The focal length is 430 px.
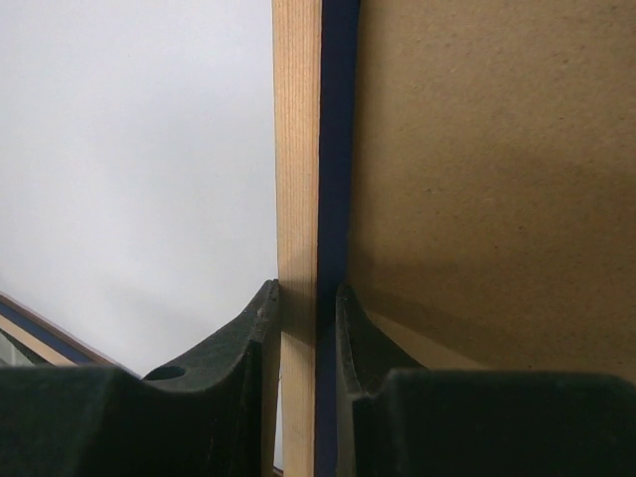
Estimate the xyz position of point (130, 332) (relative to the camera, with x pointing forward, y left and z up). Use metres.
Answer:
(0.268, 0.116, -0.058)

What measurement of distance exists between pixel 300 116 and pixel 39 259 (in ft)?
0.893

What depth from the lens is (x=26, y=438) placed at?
0.100 ft

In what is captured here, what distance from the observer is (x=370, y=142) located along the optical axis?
0.126m

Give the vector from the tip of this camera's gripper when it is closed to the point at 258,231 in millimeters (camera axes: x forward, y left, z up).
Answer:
(22, 21, 21)

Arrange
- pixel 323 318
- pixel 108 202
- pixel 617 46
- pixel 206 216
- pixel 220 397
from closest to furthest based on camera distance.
pixel 220 397
pixel 617 46
pixel 323 318
pixel 206 216
pixel 108 202

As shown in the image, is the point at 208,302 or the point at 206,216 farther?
the point at 208,302

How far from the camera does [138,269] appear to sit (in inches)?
9.32

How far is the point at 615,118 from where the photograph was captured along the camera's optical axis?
0.303 feet

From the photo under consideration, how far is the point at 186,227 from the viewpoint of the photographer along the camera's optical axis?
19.8 cm

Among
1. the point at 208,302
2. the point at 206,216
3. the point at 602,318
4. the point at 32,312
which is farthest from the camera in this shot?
the point at 32,312

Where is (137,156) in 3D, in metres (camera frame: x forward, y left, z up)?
(0.201, 0.084, 0.038)

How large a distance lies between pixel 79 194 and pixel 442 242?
8.27 inches

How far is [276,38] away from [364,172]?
0.045 m

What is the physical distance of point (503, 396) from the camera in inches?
1.25

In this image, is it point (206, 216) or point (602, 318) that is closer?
point (602, 318)

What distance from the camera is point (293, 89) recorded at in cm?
11.9

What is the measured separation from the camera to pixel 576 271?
4.25 inches

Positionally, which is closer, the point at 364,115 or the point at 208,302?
the point at 364,115

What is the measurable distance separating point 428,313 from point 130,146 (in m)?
0.154

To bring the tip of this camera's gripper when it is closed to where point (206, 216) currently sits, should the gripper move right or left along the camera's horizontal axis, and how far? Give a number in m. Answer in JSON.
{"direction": "left", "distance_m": 0.046}

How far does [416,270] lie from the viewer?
133 mm

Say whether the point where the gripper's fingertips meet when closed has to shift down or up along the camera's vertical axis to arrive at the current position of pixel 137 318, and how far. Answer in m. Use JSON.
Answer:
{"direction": "down", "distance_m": 0.029}

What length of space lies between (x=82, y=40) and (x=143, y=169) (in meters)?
0.063

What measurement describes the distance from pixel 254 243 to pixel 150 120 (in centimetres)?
7.2

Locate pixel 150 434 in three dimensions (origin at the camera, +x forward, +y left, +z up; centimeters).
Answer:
(4.1, 1.6, -1.8)

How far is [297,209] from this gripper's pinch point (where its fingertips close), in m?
0.033
